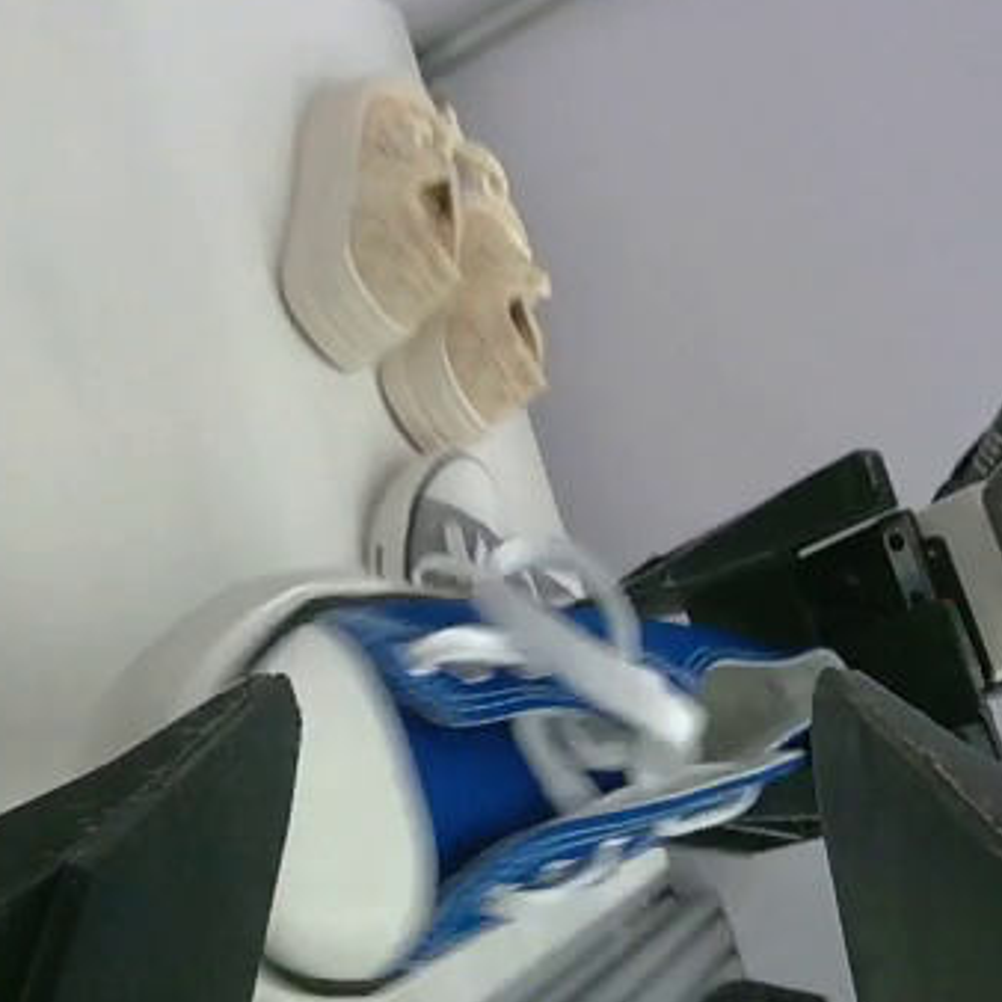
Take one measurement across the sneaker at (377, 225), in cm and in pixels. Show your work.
Real span ≈ 10.1 cm
Edge pixels: (289, 225), (460, 225)
Apparent span = 460 − 289 = 171 px
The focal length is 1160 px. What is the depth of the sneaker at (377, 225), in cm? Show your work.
Distance from the camera = focal length × real span ÷ apparent span = 1160 × 10.1 ÷ 171 = 68.5 cm
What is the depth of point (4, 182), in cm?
48.6
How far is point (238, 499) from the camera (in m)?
0.554
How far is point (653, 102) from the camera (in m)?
0.905
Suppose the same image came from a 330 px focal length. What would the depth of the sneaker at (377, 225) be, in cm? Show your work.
Distance from the camera = focal length × real span ÷ apparent span = 330 × 10.1 ÷ 171 = 19.5 cm
